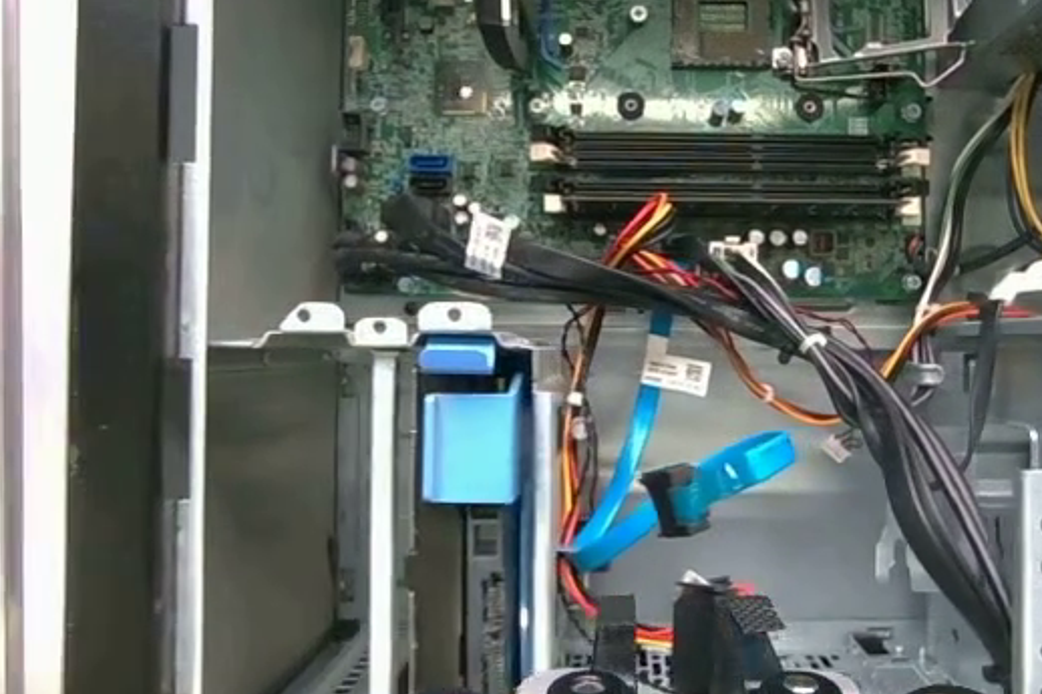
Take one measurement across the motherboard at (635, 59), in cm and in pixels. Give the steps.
Physical size: about 23.6 cm
Edge pixels: (346, 50), (921, 69)
Size in the image = sqrt((921 - 346)^2 + (69 - 50)^2) = 575 px
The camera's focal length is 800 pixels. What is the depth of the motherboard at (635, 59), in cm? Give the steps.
Depth = focal length * physical size / size in the image = 800 * 23.6 / 575 = 32.8 cm
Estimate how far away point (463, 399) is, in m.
0.191
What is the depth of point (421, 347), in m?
0.198
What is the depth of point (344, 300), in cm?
33.5
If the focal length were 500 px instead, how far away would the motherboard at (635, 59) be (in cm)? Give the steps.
Depth = focal length * physical size / size in the image = 500 * 23.6 / 575 = 20.5 cm
